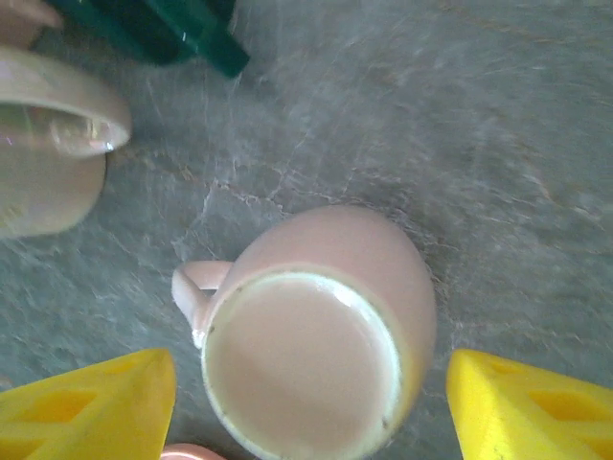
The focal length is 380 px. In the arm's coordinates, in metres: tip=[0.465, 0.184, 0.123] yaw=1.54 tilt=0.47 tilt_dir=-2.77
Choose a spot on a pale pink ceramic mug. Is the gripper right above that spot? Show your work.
Pale pink ceramic mug: pixel (316, 326)
Spot straight below the gripper: (311, 367)
Offset right in the image ≈ 0.001 m
Offset up in the image ≈ 0.011 m
Image right, in the arm's axes = (cos(yaw), sin(yaw)) = (cos(1.54), sin(1.54)) = (0.031, 1.000)
Image up, in the arm's axes = (-sin(yaw), cos(yaw)) = (-1.000, 0.031)
Move = offset right × image right + offset up × image up = 0.001 × (0.031, 1.000) + 0.011 × (-1.000, 0.031) = (-0.011, 0.001) m
Goal = tip + move = (0.465, 0.184) + (-0.011, 0.001) = (0.454, 0.185) m
Length of the move = √((-0.011)² + 0.001²) = 0.011 m
Lined up (within 0.02 m)? 0.011 < 0.02, so yes
